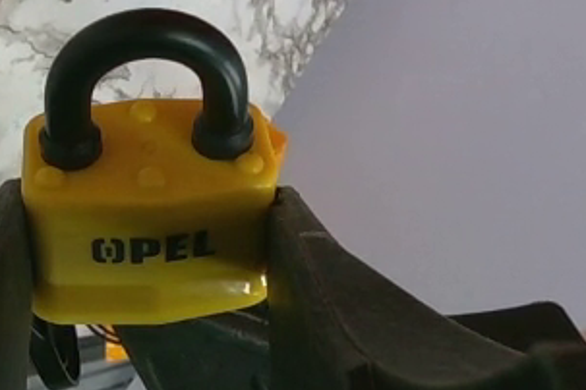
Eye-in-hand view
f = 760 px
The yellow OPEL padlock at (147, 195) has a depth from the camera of thirteen centimetres.
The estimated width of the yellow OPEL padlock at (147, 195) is four centimetres.
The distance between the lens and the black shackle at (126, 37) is eleven centimetres.
